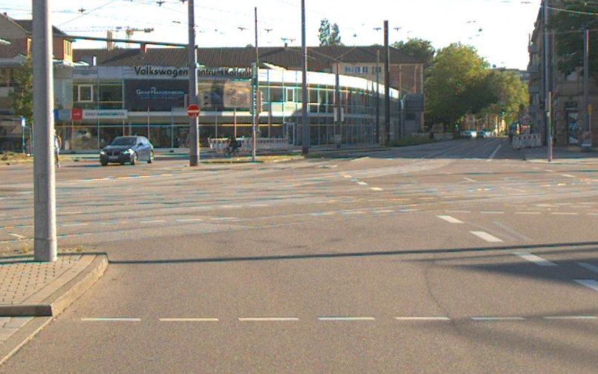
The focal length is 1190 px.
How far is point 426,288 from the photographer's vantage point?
41.7 feet

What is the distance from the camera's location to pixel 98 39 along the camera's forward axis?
5538 cm

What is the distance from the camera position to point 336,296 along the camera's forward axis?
1191 centimetres

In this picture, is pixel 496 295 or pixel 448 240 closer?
pixel 496 295

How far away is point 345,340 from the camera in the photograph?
9.34 meters

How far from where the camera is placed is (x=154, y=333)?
9491 mm

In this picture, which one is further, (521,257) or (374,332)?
(521,257)

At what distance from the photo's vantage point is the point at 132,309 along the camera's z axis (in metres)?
10.9

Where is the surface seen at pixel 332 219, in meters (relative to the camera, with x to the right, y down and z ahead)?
(0.59, 0.55, 21.26)

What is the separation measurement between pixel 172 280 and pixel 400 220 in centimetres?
878

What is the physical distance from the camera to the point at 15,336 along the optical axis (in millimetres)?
8991

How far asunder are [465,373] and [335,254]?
7.94 meters

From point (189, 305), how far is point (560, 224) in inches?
447

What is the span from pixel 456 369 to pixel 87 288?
4947 millimetres

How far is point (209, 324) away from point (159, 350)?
4.28 feet

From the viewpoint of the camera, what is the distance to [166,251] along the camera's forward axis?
1590 centimetres

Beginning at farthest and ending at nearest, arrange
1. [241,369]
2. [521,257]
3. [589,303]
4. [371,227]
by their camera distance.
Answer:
[371,227] → [521,257] → [589,303] → [241,369]

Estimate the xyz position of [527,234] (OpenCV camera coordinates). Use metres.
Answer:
(3.64, 0.72, 19.08)

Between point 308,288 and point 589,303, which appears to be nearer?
point 589,303

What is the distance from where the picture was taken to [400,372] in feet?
26.2

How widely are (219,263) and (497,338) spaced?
19.0 feet

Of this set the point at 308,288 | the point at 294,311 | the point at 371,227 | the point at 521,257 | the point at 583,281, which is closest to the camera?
the point at 294,311

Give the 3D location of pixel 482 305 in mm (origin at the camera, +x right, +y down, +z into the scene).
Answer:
(1755, 1081, 11512)
